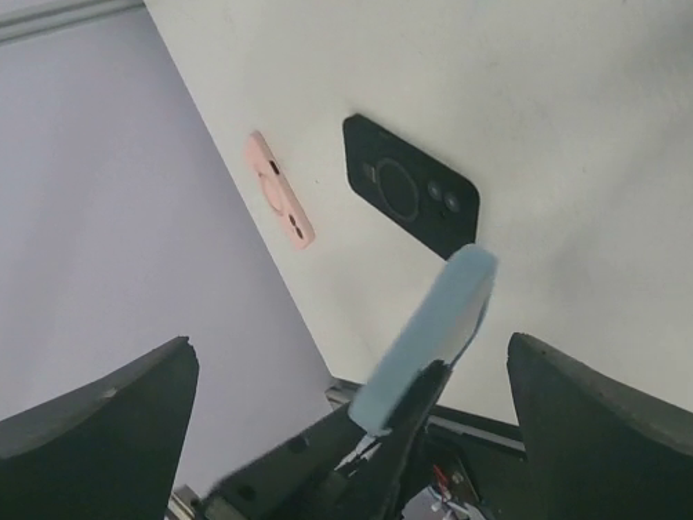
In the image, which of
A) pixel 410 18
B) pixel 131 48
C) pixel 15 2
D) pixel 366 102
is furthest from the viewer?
pixel 131 48

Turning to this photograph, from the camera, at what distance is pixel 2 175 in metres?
0.786

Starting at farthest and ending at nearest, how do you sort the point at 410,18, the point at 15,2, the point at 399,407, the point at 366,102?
1. the point at 15,2
2. the point at 366,102
3. the point at 410,18
4. the point at 399,407

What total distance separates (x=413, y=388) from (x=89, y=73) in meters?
0.826

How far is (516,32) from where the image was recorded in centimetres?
28.1

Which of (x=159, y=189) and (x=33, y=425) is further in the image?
(x=159, y=189)

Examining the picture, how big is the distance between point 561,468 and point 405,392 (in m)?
0.122

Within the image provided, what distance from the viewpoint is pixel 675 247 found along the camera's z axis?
25.6cm

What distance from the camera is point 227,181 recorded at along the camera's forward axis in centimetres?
91.7

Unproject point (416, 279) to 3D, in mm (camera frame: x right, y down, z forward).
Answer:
(64, 18, 489)

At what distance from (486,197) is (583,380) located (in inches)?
10.55

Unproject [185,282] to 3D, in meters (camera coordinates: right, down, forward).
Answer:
(-0.259, 0.036, 0.874)

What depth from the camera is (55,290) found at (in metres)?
0.797

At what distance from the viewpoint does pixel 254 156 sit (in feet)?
2.212

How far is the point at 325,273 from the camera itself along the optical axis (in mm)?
683

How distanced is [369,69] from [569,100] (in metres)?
0.177

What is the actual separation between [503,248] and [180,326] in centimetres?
63.1

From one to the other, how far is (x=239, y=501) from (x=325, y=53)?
0.368 metres

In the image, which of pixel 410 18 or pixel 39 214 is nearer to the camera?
pixel 410 18

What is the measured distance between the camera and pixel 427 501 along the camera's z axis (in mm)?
741

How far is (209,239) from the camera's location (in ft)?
2.936

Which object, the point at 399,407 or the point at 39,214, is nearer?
the point at 399,407

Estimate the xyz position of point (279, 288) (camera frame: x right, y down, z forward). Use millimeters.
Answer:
(-115, 51, 935)
